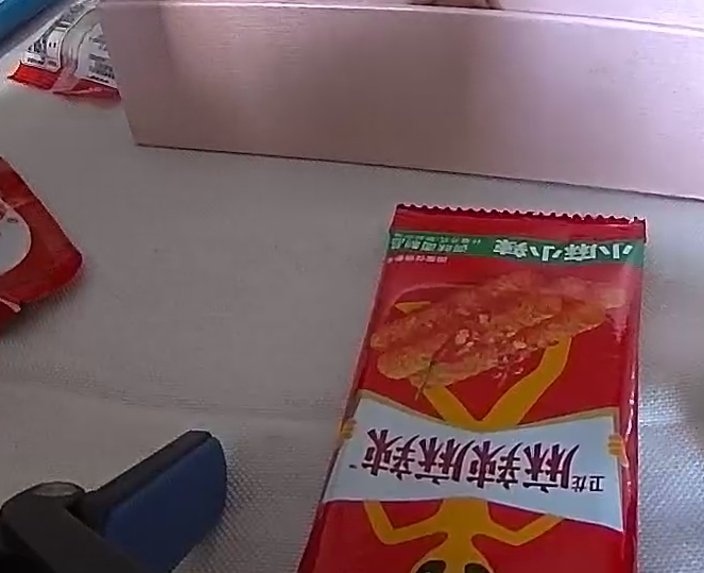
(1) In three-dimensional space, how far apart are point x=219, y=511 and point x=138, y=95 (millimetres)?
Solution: They're about 145 millimetres apart.
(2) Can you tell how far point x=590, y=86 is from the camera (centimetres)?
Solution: The camera is 18.7 centimetres from point x=590, y=86.
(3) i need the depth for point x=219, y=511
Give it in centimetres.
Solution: That's 13.7 centimetres.
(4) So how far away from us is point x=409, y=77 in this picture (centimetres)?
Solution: Point x=409, y=77 sits about 20.2 centimetres away.
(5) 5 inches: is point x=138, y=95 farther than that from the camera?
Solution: Yep
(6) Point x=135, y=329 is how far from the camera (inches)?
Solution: It's about 7.6 inches away.
